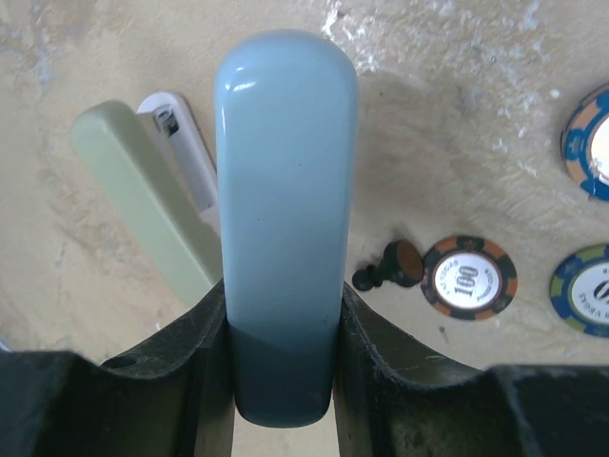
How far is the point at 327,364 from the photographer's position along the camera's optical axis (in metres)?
0.103

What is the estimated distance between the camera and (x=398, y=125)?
17.4cm

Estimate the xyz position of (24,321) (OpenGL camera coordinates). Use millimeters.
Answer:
(-232, -77, -329)

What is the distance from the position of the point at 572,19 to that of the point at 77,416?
17.7 centimetres

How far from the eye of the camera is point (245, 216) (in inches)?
3.23

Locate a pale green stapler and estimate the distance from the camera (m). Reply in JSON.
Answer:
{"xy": [136, 205], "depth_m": 0.176}

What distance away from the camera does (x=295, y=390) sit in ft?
0.350

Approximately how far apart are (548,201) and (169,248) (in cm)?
15.8

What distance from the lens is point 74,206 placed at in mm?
261

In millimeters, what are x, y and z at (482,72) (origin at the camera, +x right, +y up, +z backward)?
(66, 58, -157)

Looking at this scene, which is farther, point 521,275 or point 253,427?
point 253,427

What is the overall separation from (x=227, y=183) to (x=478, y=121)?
122 millimetres

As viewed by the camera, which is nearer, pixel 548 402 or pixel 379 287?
pixel 548 402

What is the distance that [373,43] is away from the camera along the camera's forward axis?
167 mm

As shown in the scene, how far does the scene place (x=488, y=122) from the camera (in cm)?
16.2

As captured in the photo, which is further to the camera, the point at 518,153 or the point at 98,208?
the point at 98,208

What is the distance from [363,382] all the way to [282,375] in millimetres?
30

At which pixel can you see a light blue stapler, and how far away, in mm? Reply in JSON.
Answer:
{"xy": [286, 191], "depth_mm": 80}

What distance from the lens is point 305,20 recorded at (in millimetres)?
174
